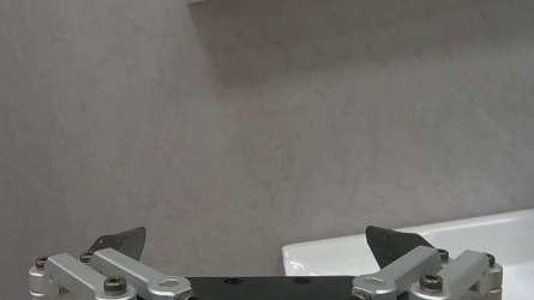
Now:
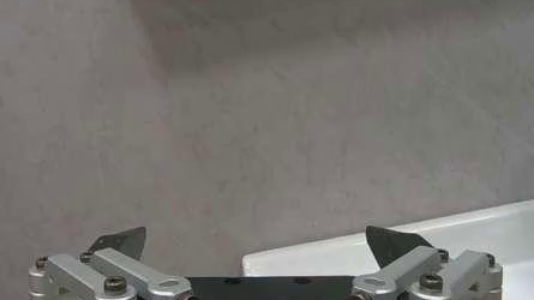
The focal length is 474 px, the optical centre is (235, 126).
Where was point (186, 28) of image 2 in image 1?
[241, 50]
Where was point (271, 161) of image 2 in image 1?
[310, 165]
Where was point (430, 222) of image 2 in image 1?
[449, 224]
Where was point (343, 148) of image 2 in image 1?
[373, 156]
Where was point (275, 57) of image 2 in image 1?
[316, 76]
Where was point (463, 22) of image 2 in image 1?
[483, 49]
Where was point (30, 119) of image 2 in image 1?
[108, 123]
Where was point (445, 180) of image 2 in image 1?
[464, 187]
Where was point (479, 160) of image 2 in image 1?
[495, 170]
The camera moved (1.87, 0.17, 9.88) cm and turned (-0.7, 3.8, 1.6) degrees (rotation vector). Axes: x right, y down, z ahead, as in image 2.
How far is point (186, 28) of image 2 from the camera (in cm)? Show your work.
In image 1: (241, 50)
Lens distortion: small
Corrected for the turn = (241, 50) rotated by (0.7, -3.8, -1.6) degrees = (207, 44)
Parallax in x = 207 - 186 = 21 px
Pixels from centre = 207 - 235 = -28 px
Depth = (focal length * move right - pixels from centre * move ahead) / parallax = (474 * 1.87 - (-28) * 9.88) / 21 = (886.38 - (-276.64)) / 21 = 1163.02 / 21 = 55.4 cm
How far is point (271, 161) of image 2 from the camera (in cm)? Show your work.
In image 1: (310, 165)
Lens distortion: small
Corrected for the turn = (310, 165) rotated by (0.7, -3.8, -1.6) degrees = (279, 157)
Parallax in x = 279 - 271 = 8 px, too small to triangulate
Depth by eye: about 57.7 cm
